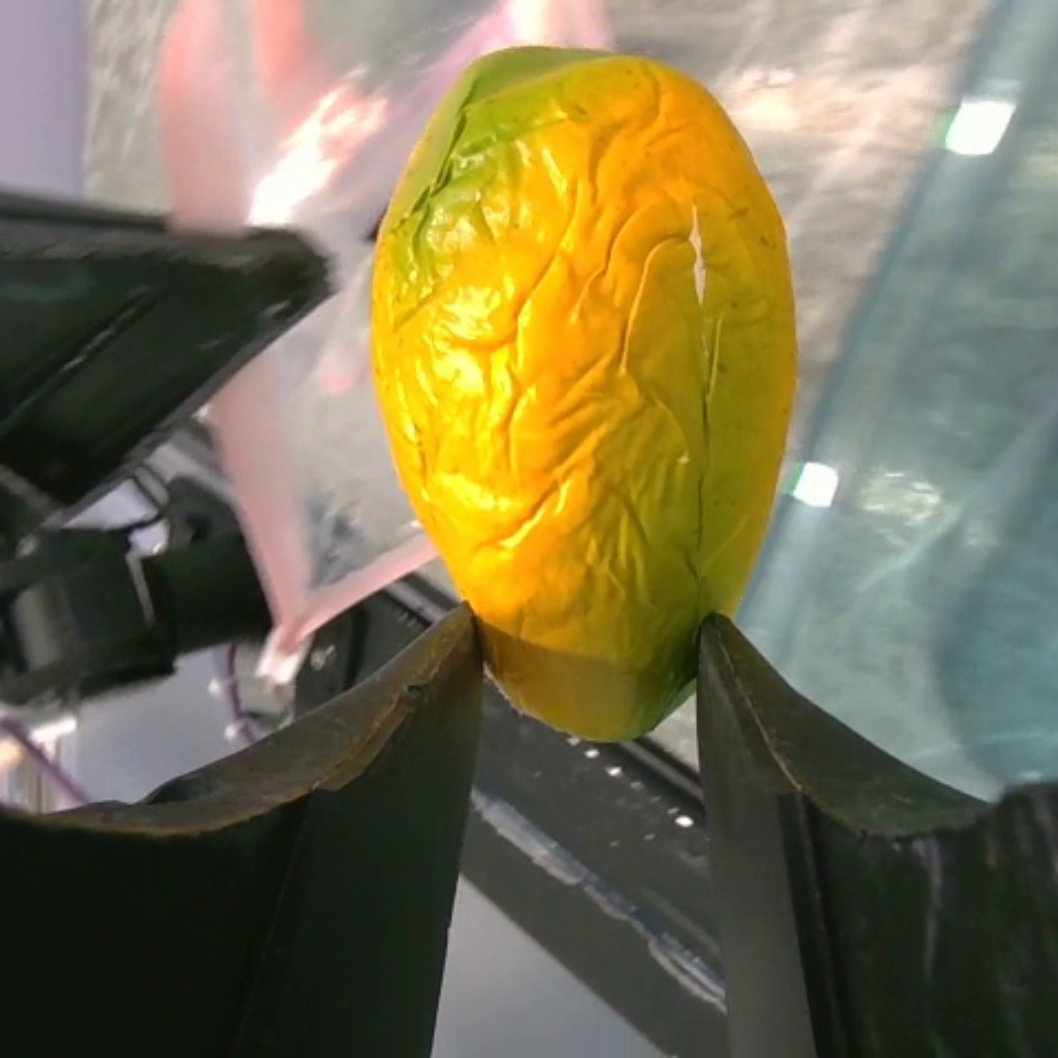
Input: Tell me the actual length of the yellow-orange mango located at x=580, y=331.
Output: Estimated 0.100 m.
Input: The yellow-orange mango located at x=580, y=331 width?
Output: 0.059 m, roughly.
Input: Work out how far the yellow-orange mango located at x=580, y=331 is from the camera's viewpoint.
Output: 0.106 m from the camera.
